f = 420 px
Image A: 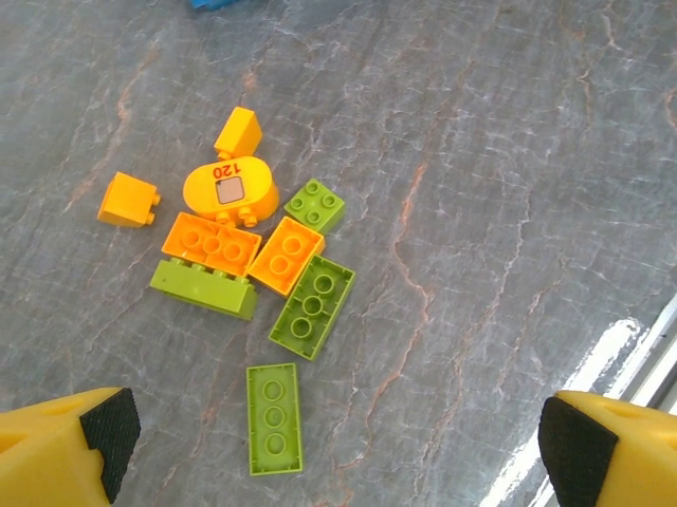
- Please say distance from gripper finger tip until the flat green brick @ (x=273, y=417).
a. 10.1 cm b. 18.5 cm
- b.
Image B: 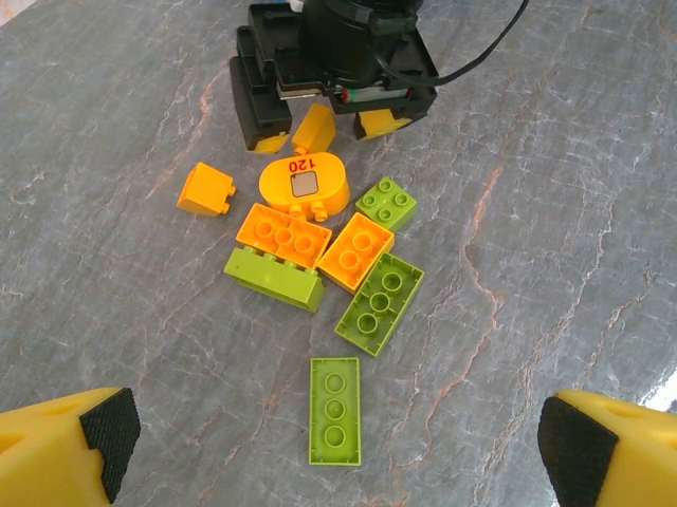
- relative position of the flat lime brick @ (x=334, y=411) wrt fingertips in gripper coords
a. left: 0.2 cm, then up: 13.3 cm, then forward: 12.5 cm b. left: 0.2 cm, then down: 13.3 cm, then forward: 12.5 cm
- b.
